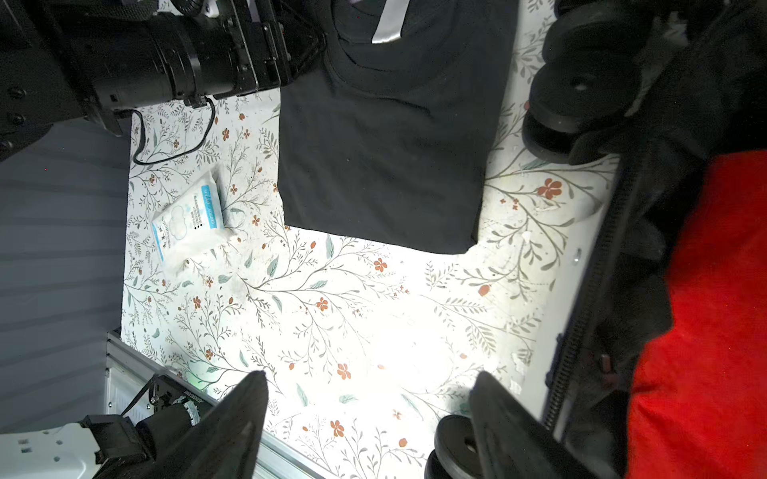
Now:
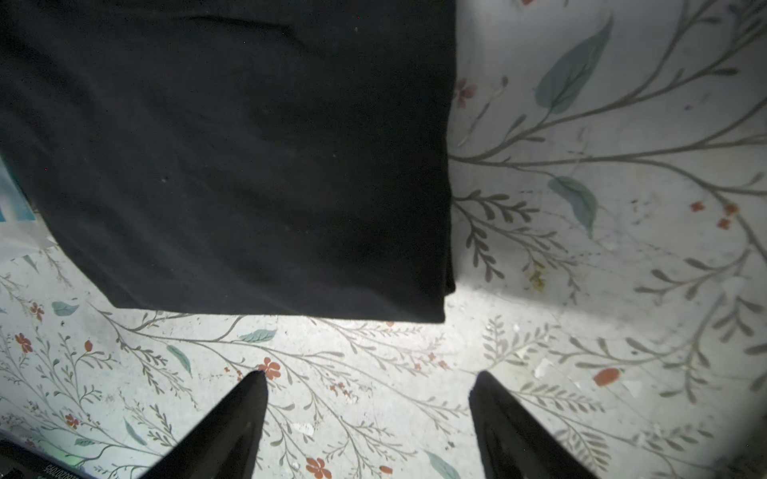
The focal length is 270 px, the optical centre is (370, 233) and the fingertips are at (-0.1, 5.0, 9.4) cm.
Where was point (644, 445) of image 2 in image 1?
[510, 331]
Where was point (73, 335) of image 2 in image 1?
[224, 294]
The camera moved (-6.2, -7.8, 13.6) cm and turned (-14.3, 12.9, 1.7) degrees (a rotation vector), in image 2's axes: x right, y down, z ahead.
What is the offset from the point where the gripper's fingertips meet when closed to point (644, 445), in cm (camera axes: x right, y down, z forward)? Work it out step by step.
In image 1: (510, 331)
Lens distortion: small
With the camera's turn undone = (510, 331) rotated by (14.3, -12.9, -1.7) degrees = (436, 252)
Shift in x = 436 − 644 = -208 px
Pixels from centre = 436 − 370 = 66 px
Depth = (focal length × move right − pixels from centre × move ahead) / shift = (270 × (-6.2) − 66 × 13.6) / (-208) = (-1674 − 897.6) / (-208) = -2571.6 / (-208) = 12.4 cm
Right of the camera ≈ 12.7 cm
Down from the camera ≈ 9.1 cm
Offset = (right, down, depth) − fingertips = (12.7, 9.1, 12.4) − (-0.1, 5.0, 9.4) = (12.8, 4.1, 3.0) cm
Would the fingertips close on that exact spot? no
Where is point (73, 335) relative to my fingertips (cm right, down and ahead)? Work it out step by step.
In image 1: (224, 294)
Lens distortion: small
With the camera's turn undone = (224, 294) rotated by (14.3, -12.9, -1.7) degrees = (140, 235)
Shift in y = 235 − 335 = -100 px
Pixels from centre = 235 − 233 = 2 px
Depth = (focal length × move down − pixels from centre × move ahead) / shift = (270 × (-7.8) − 2 × 13.6) / (-100) = (-2106 − 27.2) / (-100) = -2133.2 / (-100) = 21.3 cm
Right of the camera ≈ -23.5 cm
Down from the camera ≈ 7.6 cm
Offset = (right, down, depth) − fingertips = (-23.5, 7.6, 21.3) − (-0.1, 5.0, 9.4) = (-23.4, 2.6, 11.9) cm
Would the fingertips close on that exact spot? no
